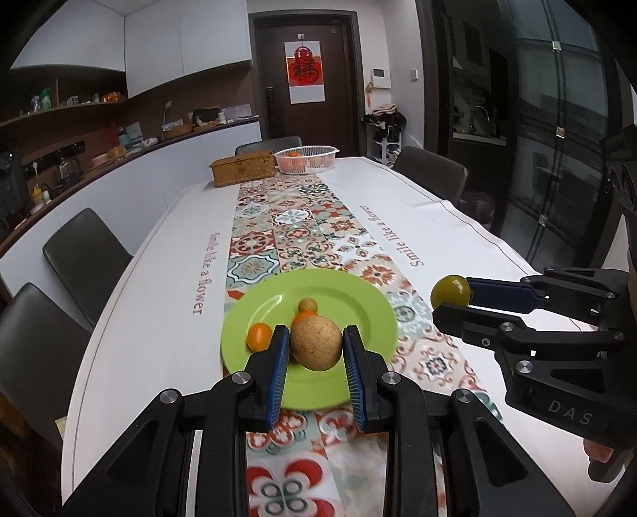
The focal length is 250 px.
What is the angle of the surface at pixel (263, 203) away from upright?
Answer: 90°.
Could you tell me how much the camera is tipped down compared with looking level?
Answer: 35°.
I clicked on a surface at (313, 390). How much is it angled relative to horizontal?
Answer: 19°.
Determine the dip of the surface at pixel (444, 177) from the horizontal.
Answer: 65°.
